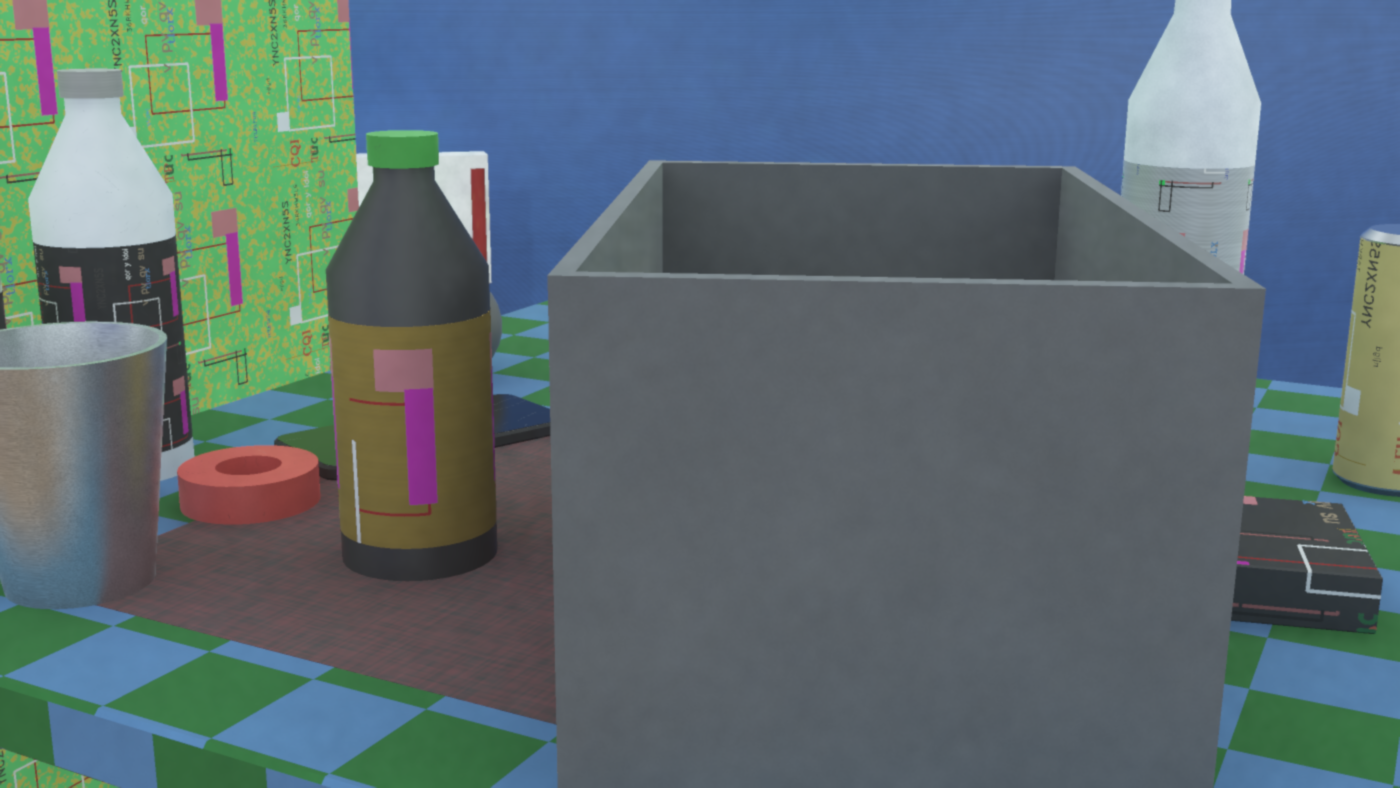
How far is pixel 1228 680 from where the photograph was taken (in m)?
0.566

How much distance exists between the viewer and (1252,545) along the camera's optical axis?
0.633m

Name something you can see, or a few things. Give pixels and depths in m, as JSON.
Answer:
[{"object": "cup", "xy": [79, 461], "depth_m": 0.602}, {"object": "box", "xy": [1304, 568], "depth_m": 0.608}]

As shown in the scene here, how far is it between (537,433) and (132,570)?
0.273 metres

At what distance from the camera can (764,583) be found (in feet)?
1.470

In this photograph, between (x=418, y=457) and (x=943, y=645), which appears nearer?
(x=943, y=645)

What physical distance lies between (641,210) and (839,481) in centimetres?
21.5

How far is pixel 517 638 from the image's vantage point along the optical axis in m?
0.597

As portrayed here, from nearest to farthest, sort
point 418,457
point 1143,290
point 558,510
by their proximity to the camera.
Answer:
point 1143,290
point 558,510
point 418,457

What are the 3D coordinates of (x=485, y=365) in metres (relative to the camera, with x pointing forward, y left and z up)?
(0.655, 0.093, 0.012)

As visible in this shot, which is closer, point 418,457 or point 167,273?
point 418,457

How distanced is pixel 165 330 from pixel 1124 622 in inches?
20.76

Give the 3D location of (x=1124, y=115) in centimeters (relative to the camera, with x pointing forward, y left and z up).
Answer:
(359.7, -101.3, 66.4)

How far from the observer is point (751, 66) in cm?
335.1

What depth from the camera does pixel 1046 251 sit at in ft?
2.328

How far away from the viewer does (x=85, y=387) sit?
0.593 meters

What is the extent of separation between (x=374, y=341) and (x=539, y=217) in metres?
2.729

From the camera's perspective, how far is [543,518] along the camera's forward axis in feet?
2.403
